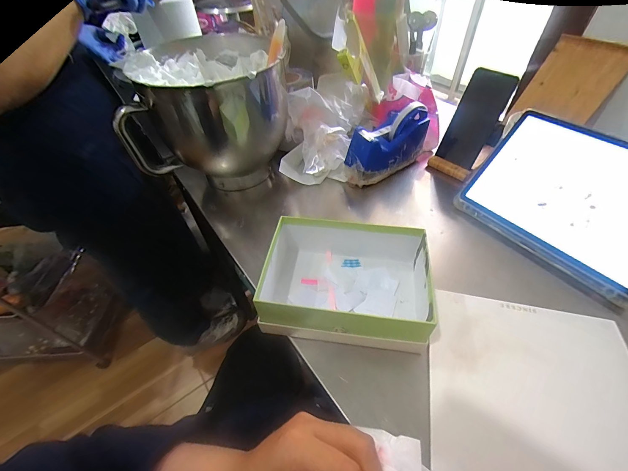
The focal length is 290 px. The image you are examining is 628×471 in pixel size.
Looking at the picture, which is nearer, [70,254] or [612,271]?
[612,271]

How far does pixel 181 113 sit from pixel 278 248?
24.8cm

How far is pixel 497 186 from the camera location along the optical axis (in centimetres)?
45.9

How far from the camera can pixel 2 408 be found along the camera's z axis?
38.36 inches

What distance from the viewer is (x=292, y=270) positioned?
42.4cm

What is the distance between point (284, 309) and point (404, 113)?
0.391 m

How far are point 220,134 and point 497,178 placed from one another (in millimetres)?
451

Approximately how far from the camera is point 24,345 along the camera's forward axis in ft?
3.108

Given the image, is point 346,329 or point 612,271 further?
point 612,271

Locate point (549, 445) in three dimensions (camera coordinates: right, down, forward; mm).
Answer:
(219, 195, 271)

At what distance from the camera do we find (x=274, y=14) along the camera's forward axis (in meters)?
0.746

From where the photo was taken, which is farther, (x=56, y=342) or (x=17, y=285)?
(x=56, y=342)

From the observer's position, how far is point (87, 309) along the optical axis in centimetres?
103.9

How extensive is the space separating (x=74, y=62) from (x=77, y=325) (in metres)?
0.921

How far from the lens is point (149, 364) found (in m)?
1.018

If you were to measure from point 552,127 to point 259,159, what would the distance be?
0.461m

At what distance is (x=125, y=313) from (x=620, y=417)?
1335mm

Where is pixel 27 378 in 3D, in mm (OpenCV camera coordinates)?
(-965, 482, 994)

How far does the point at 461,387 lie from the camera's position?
31.1 cm

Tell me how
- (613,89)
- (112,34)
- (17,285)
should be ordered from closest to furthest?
(613,89) → (112,34) → (17,285)

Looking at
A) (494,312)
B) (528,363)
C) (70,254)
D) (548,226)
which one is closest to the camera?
(528,363)

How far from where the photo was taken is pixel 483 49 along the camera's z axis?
6.104 ft

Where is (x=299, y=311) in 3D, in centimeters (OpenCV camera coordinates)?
(-1.6, 8.4, 32.4)
